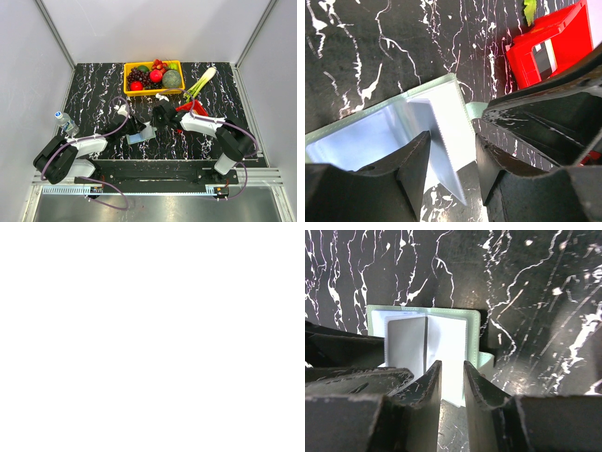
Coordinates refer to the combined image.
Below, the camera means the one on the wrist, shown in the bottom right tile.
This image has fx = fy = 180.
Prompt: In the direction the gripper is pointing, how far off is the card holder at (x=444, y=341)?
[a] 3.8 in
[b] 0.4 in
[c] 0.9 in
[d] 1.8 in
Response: [d]

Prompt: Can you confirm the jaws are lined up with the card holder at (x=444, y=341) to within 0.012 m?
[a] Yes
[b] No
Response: [b]

